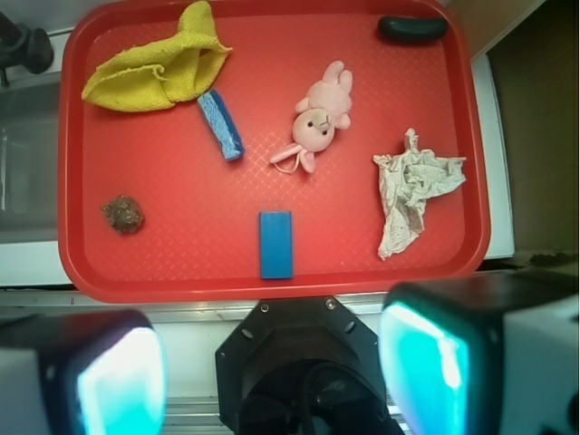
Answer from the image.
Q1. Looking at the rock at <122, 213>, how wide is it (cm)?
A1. About 3 cm.

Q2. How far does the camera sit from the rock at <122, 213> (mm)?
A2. Roughly 272 mm from the viewpoint.

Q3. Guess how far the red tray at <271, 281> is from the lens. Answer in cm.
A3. Maybe 27 cm.

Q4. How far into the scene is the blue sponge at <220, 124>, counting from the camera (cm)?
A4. The depth is 26 cm.

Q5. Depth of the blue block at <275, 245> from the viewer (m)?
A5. It's roughly 0.27 m from the lens.

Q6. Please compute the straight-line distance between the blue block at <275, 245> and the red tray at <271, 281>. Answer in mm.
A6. I'd say 34 mm.

